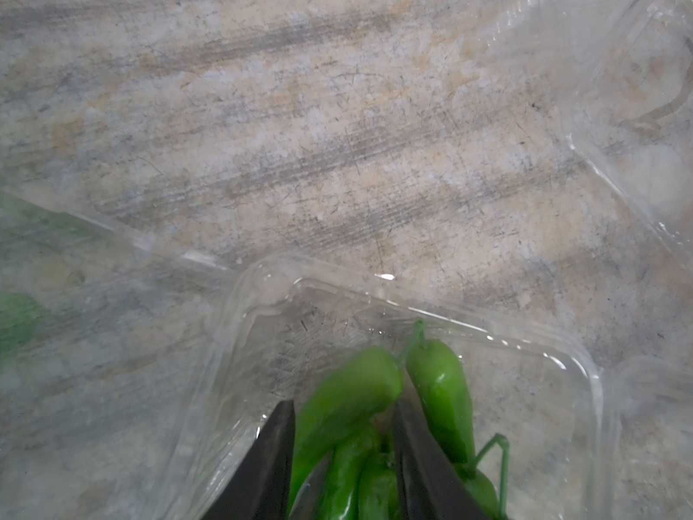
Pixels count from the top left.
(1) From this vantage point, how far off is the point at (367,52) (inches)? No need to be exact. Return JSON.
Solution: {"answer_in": 7}
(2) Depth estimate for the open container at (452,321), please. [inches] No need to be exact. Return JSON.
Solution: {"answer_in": 6}
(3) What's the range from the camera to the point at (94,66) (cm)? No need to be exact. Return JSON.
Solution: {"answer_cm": 15}
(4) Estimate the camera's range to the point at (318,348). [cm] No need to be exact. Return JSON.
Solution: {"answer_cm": 14}
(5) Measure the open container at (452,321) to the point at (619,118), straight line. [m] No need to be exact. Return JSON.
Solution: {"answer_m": 0.17}
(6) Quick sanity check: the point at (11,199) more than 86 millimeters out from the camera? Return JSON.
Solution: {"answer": true}
